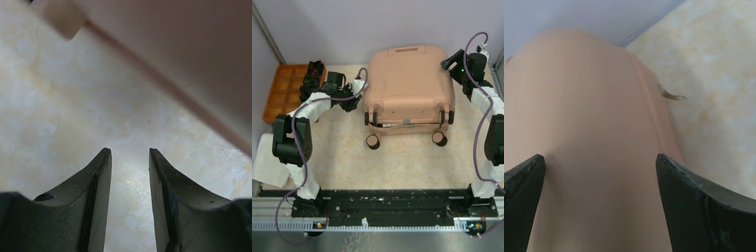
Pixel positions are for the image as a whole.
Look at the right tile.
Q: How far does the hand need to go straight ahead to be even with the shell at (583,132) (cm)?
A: 2.2 cm forward.
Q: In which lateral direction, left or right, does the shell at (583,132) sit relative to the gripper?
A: Left, as far as I can tell.
